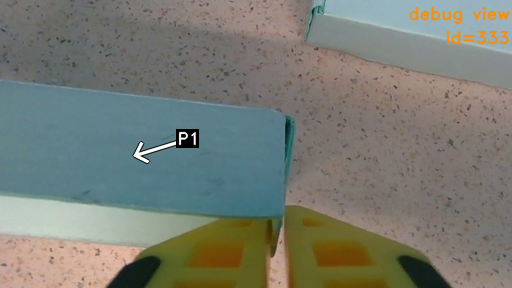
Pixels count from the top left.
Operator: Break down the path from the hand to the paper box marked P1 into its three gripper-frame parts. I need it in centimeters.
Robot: Left 3.7 cm, up 2.1 cm, forward 0.3 cm.
